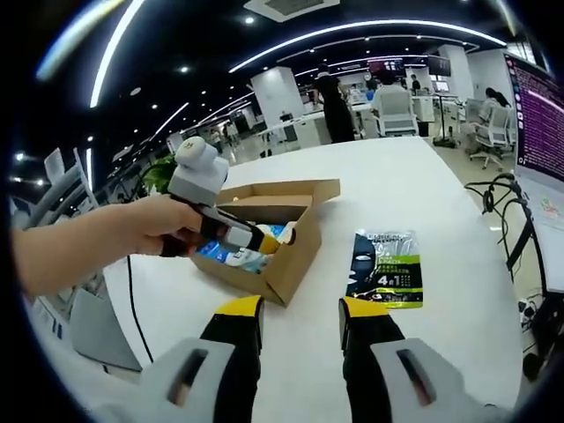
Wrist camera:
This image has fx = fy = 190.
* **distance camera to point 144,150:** 4.2 meters.
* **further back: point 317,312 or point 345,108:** Point 345,108.
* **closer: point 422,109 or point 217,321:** Point 217,321.
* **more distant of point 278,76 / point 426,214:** Point 278,76.
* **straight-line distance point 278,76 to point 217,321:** 6.0 meters.
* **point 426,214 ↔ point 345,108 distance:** 2.6 meters.
